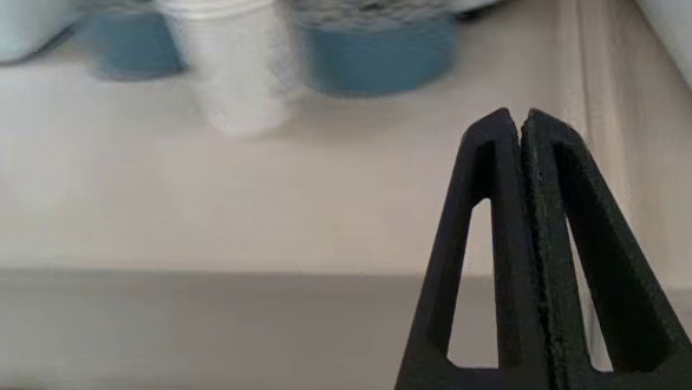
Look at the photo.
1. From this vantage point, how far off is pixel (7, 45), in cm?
Approx. 67.7 centimeters
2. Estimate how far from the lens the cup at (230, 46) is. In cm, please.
Approx. 48.2 centimeters
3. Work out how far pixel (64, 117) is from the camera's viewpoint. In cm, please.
Approx. 58.4 centimeters
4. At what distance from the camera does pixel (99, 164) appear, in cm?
Approx. 51.5 centimeters
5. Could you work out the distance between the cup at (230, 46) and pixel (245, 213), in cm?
Approx. 10.9 centimeters
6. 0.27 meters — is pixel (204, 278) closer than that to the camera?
No
